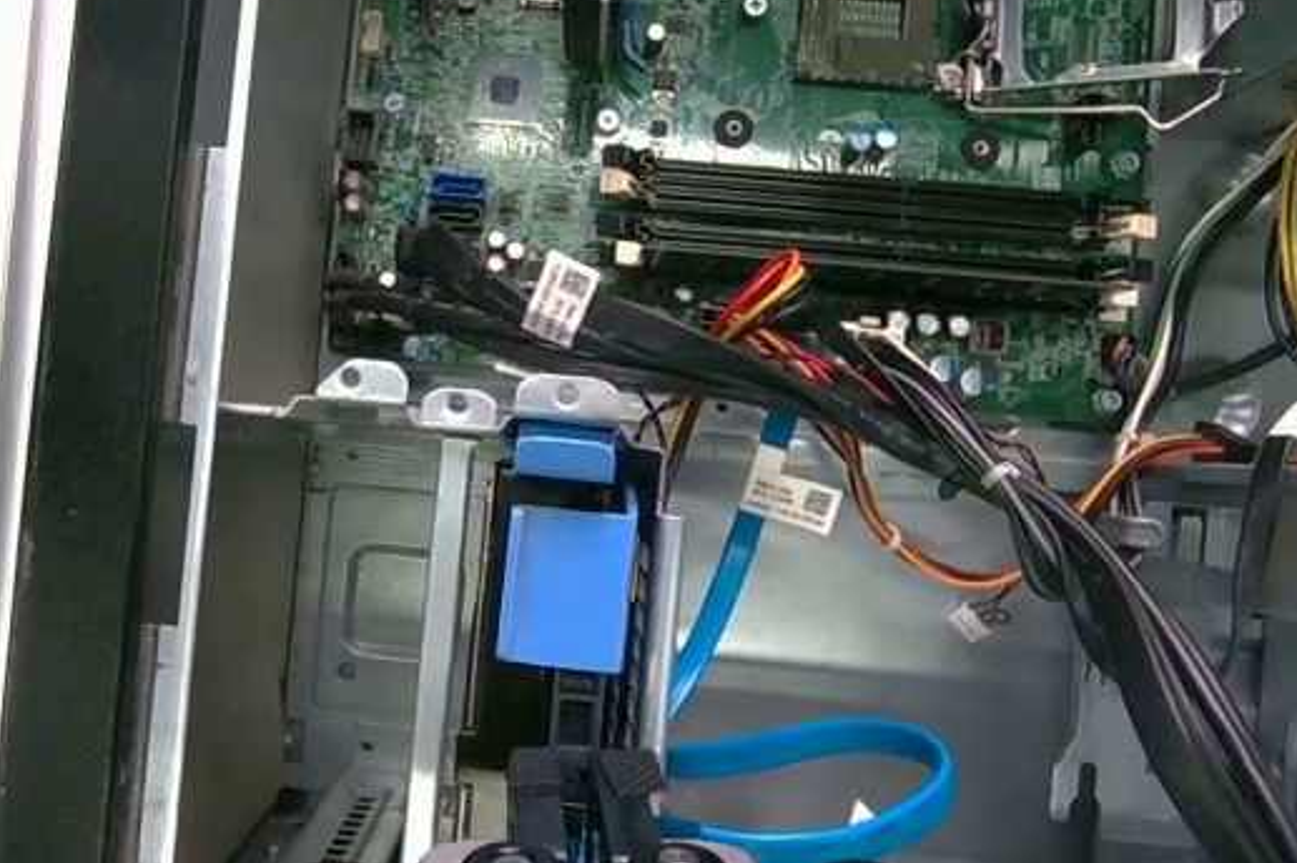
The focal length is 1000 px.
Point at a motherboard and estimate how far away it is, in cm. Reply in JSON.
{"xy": [673, 36], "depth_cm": 30.9}
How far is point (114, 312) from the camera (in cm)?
15.2
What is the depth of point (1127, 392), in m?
0.295
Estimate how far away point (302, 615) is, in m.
0.322
